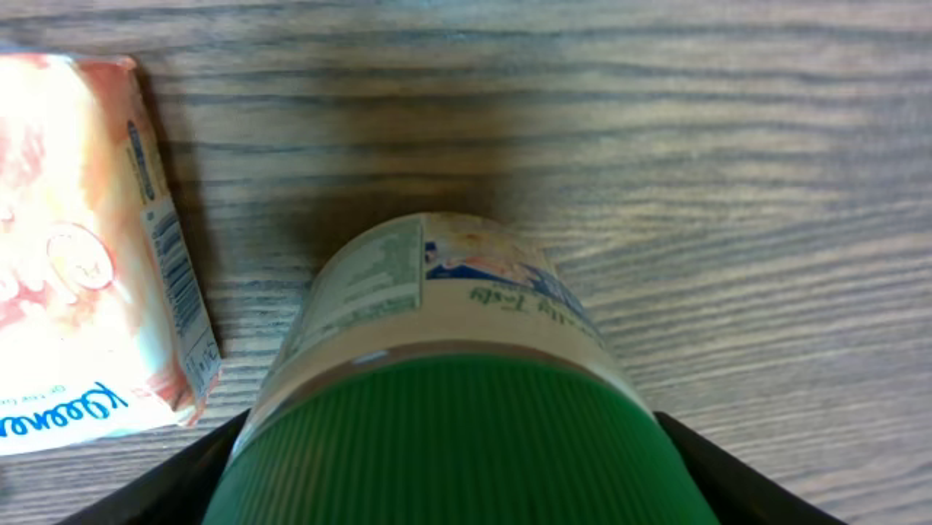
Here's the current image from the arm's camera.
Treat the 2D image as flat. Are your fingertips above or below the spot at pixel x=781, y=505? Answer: In the 2D image, the fingertips are above the spot at pixel x=781, y=505.
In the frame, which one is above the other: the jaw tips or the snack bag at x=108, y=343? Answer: The snack bag at x=108, y=343 appears above the jaw tips in the frame.
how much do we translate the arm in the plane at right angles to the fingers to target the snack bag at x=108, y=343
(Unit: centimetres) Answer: Roughly 6.7 centimetres left and 2.0 centimetres up.
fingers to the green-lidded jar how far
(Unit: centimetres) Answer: Around 4.3 centimetres to the green-lidded jar.
